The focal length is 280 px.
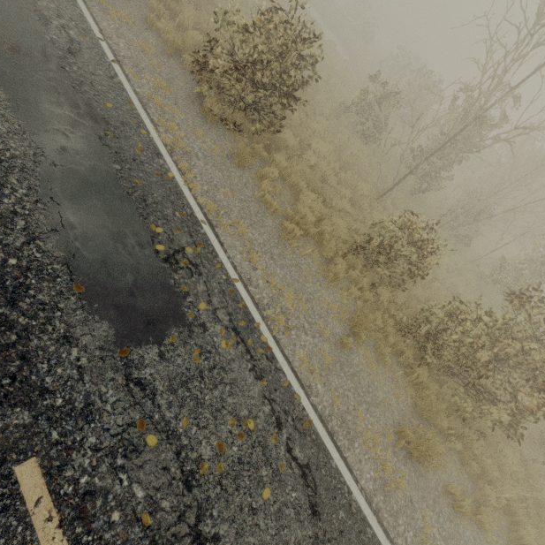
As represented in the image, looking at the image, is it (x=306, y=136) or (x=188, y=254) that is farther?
(x=306, y=136)

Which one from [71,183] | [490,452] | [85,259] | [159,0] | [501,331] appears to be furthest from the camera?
[159,0]

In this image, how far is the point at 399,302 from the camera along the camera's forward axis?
28.0 feet

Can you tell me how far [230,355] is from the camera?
15.6 feet

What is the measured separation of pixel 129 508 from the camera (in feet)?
10.3

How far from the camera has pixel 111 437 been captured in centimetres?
335

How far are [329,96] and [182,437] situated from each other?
54.8 ft

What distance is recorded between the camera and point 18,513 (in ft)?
8.81

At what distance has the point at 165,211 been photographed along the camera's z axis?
550cm

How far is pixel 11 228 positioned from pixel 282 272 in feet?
15.9

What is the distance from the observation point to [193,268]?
5197 mm

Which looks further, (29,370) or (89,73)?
(89,73)

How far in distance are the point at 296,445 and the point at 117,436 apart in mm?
2738

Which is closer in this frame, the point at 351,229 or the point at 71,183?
the point at 71,183

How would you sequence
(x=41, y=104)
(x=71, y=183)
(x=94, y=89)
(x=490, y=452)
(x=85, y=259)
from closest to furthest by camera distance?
1. (x=85, y=259)
2. (x=71, y=183)
3. (x=41, y=104)
4. (x=94, y=89)
5. (x=490, y=452)

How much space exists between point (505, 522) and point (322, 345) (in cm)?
657

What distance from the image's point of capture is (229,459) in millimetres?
3952

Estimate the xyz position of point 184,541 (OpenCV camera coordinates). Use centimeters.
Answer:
(-103, 314, 325)

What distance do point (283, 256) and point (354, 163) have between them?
7.97m

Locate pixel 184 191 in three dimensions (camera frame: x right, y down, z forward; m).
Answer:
(-1.90, -1.74, 6.08)

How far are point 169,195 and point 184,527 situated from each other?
5305mm

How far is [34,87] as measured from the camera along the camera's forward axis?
5169 mm

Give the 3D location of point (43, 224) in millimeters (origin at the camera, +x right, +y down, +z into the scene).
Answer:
(-3318, -690, 4089)
